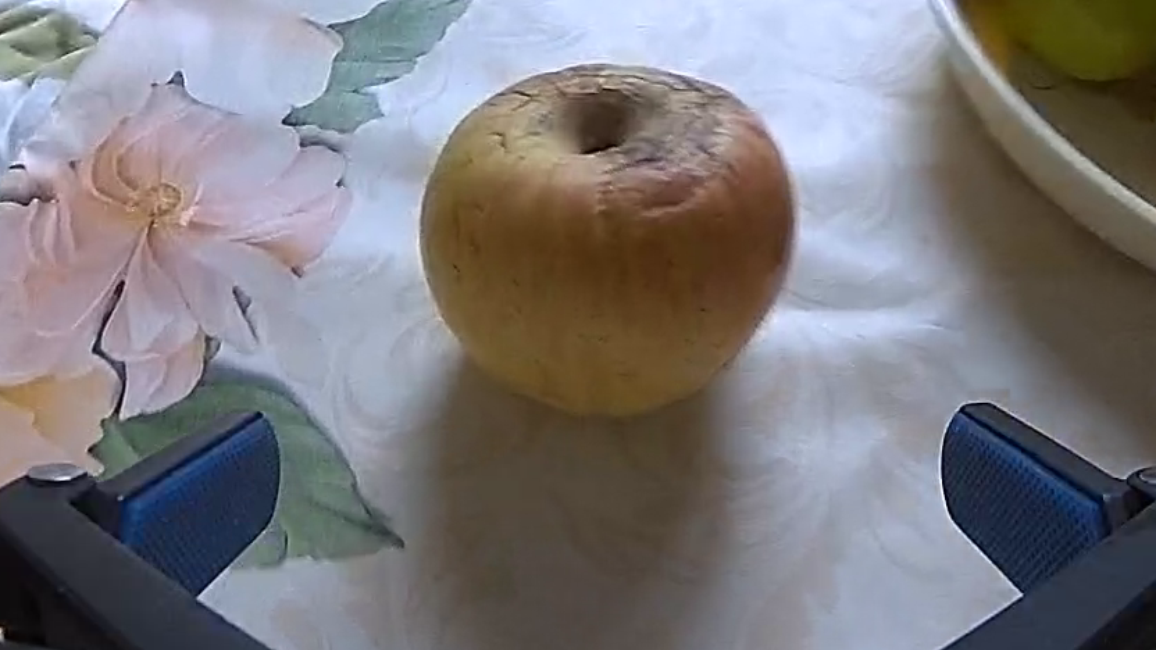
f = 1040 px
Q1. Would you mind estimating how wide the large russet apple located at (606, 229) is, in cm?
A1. 6.8cm

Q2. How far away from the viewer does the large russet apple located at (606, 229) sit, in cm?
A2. 17.5cm

